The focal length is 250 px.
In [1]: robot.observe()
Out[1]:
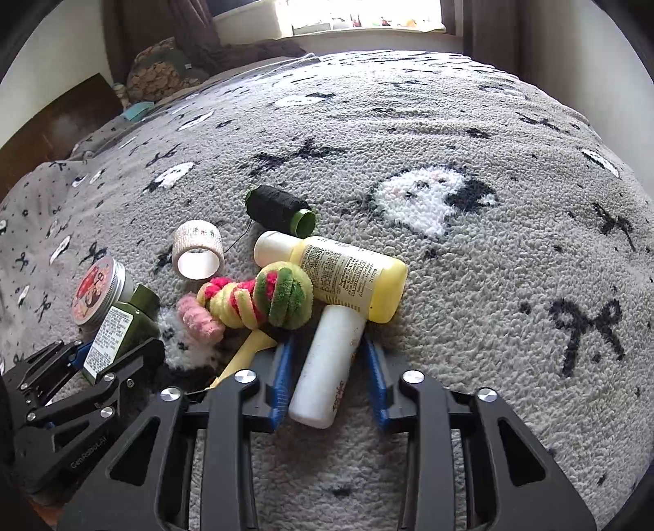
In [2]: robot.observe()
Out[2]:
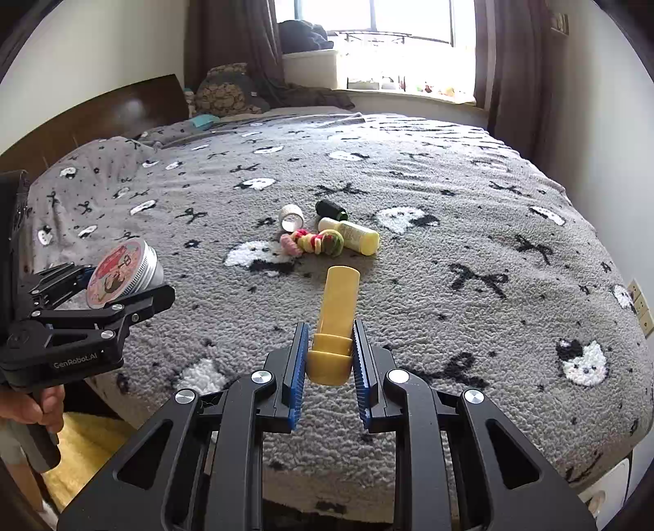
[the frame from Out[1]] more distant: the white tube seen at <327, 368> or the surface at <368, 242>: surface at <368, 242>
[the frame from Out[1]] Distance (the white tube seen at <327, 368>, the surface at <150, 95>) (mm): 1733
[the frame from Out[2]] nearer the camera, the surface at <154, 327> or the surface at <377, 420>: surface at <377, 420>
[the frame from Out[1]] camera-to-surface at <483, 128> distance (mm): 216
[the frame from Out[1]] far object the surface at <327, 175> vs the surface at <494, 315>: surface at <327, 175>
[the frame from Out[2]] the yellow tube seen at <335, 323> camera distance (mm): 112
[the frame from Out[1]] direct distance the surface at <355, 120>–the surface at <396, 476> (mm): 316
